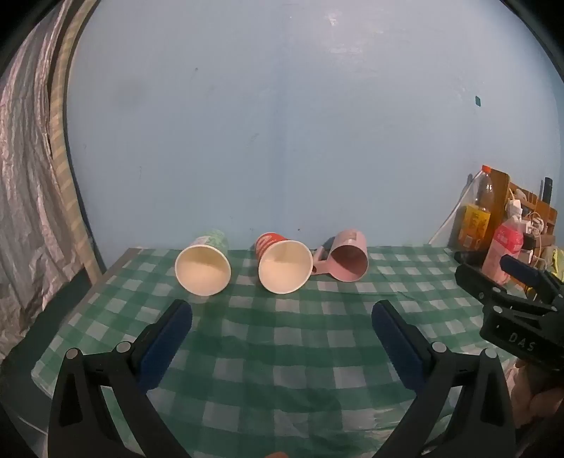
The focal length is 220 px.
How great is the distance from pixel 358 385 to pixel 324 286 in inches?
7.54

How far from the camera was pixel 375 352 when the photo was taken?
0.229 meters

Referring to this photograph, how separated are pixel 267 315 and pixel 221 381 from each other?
0.120 meters

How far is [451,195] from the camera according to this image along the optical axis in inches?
17.80

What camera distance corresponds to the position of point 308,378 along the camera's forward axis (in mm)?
200

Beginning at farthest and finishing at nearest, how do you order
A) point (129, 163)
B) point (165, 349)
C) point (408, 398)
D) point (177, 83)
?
point (129, 163)
point (177, 83)
point (408, 398)
point (165, 349)

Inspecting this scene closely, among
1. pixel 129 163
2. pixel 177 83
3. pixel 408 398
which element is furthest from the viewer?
pixel 129 163

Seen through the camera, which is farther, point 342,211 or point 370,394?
point 342,211

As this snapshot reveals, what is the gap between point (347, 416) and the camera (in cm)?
15.3

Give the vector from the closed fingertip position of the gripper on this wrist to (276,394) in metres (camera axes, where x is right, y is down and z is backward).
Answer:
(-0.004, 0.126, -0.051)

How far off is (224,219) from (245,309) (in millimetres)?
211

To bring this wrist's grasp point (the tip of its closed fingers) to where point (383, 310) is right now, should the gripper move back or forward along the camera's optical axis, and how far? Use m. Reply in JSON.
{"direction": "back", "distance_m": 0.043}

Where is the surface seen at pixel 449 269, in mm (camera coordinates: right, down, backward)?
(415, 77, -405)

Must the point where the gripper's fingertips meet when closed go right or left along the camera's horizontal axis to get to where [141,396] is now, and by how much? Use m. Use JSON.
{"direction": "left", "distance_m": 0.040}

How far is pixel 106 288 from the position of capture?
0.295 metres

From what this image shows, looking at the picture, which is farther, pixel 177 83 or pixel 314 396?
pixel 177 83

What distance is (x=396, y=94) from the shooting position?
0.344 meters

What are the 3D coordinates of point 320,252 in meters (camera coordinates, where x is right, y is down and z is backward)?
(0.085, 0.031, -0.448)

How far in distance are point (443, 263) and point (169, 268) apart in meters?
0.630

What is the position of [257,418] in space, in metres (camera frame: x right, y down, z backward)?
(-0.022, 0.173, -0.153)

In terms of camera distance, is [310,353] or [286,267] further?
[286,267]

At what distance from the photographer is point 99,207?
0.397 m

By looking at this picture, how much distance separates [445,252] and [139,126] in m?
0.815

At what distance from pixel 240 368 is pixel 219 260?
16.7cm

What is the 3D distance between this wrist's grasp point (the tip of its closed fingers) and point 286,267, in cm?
24.1

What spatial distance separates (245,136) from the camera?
37.5 centimetres

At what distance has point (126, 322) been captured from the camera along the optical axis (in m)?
0.239
